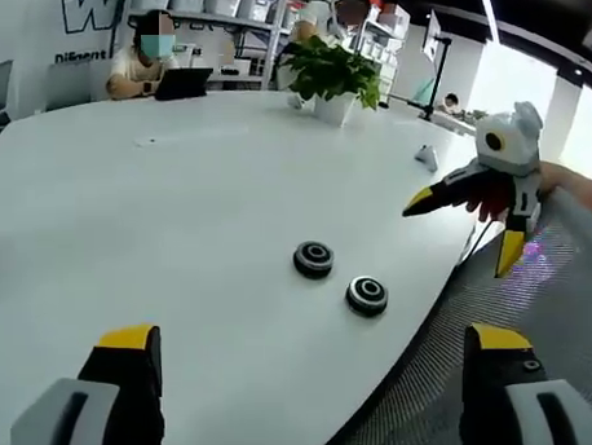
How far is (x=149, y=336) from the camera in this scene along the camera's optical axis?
0.091 m

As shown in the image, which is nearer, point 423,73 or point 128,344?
point 128,344

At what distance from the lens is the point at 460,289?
0.948 ft

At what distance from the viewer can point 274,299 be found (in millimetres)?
257

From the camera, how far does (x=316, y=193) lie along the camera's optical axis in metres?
0.454

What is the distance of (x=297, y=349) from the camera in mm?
214

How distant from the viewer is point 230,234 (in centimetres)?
32.4

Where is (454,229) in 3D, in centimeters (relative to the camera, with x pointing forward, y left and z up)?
(43.6, -28.5, -1.7)

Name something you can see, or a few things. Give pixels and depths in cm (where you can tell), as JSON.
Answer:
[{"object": "potted plant", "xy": [330, 78], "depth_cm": 82.5}, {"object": "grey mesh chair", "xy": [534, 318]}]

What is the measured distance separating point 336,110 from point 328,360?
0.870m

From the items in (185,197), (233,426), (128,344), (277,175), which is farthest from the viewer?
(277,175)

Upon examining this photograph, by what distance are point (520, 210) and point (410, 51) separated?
6015 mm

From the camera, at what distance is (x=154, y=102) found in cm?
81.8

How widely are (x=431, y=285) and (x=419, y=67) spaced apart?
579.8 cm

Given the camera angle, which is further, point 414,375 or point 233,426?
point 414,375

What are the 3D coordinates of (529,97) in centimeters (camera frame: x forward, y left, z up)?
(343.5, -451.2, 238.6)

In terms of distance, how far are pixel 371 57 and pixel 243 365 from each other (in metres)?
4.552

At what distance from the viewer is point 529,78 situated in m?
3.295
